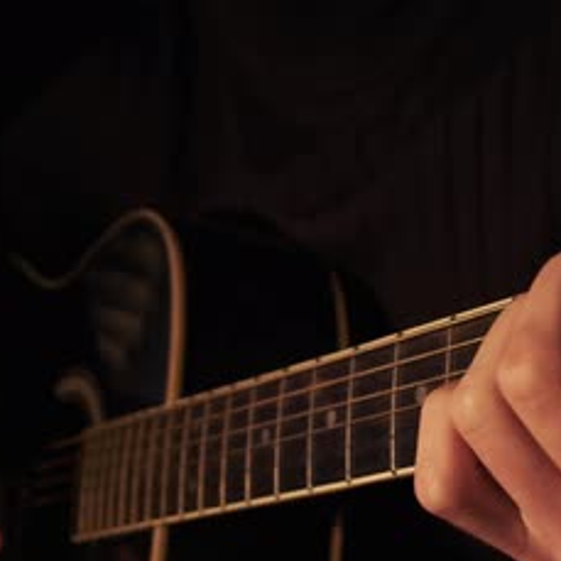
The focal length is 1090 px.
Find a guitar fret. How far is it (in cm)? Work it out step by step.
Position in the image: (371, 412)
Endpoints: (366, 476), (376, 349)
Apparent size = √((376 − 366)² + (476 − 349)²) = 127 px
Physical size ≈ 4.9 cm
Distance = focal length × physical size / apparent size = 1090 × 4.9 / 127 = 42.1 cm
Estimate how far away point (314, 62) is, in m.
0.60
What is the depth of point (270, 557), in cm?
51.8
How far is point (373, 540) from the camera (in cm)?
54.7
